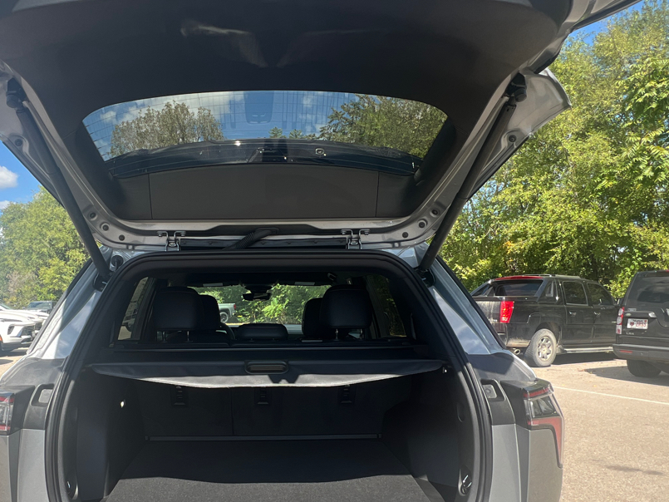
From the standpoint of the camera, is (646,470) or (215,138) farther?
(646,470)

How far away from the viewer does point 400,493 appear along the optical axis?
97.9 inches

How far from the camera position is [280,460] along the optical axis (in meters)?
2.88

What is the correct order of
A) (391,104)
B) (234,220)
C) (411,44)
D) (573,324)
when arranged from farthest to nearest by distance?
(573,324) > (234,220) > (391,104) > (411,44)

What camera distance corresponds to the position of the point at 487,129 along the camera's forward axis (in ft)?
8.13

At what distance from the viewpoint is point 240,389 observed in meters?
3.22

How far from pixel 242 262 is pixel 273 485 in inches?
39.5

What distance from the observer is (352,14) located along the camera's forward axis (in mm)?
1877

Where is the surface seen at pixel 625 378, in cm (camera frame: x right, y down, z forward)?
(503, 231, 1113)

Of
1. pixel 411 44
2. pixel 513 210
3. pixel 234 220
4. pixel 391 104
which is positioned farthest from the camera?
pixel 513 210

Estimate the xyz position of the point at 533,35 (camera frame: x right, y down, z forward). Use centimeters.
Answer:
(58, -64, 203)

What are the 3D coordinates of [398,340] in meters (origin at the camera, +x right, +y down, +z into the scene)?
(0.29, 0.43, 2.87)

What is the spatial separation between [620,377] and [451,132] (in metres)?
10.2

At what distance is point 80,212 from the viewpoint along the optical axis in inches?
98.2

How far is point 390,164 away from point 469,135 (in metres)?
0.38

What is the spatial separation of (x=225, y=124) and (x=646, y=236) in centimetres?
1555

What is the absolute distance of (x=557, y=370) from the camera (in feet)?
40.4

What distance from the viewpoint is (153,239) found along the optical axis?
9.14 feet

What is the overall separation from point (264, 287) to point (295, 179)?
1537 mm

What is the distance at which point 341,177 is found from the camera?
275 cm

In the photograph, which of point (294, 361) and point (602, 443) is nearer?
point (294, 361)

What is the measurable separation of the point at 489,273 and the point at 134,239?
1811 cm

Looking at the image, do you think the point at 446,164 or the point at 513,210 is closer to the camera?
the point at 446,164
